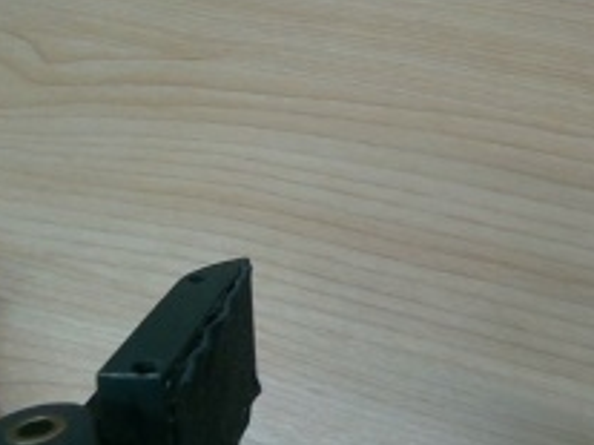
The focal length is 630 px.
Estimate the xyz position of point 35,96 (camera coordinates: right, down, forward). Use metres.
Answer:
(-0.089, -0.043, 0.233)

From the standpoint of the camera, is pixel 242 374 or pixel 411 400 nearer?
pixel 242 374

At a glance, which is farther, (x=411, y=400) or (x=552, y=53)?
(x=552, y=53)

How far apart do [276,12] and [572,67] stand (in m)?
0.11

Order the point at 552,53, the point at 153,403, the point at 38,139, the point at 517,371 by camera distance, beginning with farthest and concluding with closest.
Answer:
the point at 38,139 → the point at 552,53 → the point at 517,371 → the point at 153,403

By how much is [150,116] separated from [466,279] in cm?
11.9

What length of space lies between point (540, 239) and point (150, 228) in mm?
106

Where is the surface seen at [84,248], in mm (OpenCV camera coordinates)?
(-58, 8, 182)

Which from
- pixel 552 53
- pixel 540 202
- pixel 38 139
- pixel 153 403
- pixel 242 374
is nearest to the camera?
pixel 153 403

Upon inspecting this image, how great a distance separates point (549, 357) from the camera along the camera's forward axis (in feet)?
0.42

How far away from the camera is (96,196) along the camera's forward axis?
194 mm

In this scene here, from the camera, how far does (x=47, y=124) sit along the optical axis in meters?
0.22

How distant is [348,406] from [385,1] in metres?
0.15

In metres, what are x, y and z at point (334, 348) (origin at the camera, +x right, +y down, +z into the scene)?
(0.009, 0.029, 0.144)

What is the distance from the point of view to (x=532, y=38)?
0.639 feet

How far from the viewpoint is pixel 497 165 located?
0.545ft

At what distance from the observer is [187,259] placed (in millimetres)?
171

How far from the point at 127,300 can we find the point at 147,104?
7.6 centimetres

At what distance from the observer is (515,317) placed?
13.7 centimetres

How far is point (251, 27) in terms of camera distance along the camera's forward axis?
23.2 centimetres

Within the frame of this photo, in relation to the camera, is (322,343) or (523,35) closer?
(322,343)

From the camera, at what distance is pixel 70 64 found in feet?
0.79

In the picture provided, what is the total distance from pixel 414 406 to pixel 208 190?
8.8cm
